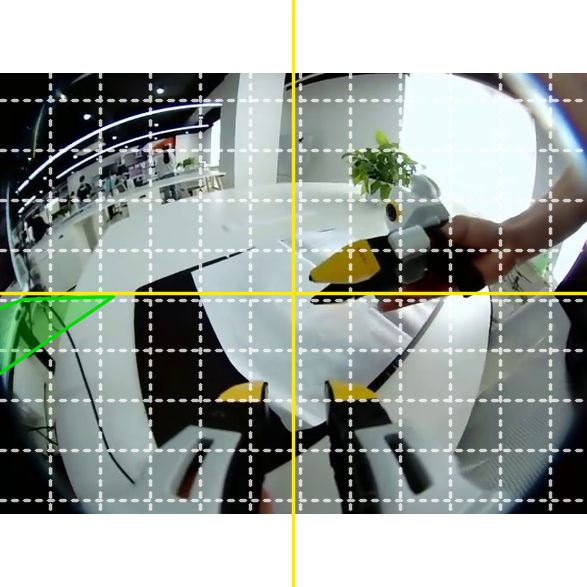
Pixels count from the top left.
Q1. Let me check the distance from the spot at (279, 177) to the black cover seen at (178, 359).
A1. 393.6 cm

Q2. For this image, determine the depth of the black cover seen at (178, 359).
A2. 18.1 cm

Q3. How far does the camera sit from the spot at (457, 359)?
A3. 18.9 cm

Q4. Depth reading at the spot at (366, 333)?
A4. 21.7 cm

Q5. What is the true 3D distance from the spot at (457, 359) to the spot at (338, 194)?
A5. 93.0 cm

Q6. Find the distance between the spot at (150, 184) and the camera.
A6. 181.4 cm

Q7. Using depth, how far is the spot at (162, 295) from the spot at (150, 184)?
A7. 274.6 cm

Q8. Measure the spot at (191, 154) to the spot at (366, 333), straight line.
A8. 727.4 cm

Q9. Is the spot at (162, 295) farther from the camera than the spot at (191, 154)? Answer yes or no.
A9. no

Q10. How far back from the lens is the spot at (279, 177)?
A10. 334.4 cm

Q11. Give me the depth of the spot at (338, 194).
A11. 90.0 cm

